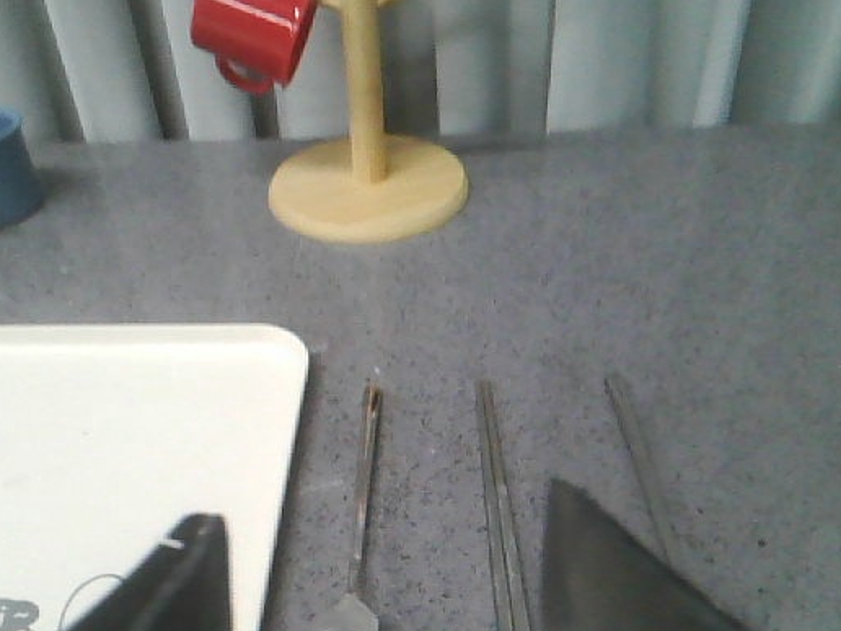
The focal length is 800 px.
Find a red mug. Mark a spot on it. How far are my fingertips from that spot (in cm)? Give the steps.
Where the fingertips would meet: at (395, 566), depth: about 11.7 cm
Red mug: at (251, 18), depth: about 48.7 cm
Ahead = object depth - fingertip depth = 48.7 - 11.7 = 37.0 cm
Right of the fingertips: about -7.7 cm
Down from the fingertips: about -22.9 cm
Distance = sqrt(ahead^2 + right^2 + down^2) = sqrt(37.0^2 + (-7.7)^2 + (-22.9)^2) = 44.2 cm
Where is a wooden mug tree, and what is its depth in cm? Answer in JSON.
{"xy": [370, 186], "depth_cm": 57.9}
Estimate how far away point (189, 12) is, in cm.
62.3
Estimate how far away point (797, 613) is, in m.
0.322
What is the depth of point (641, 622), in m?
0.081
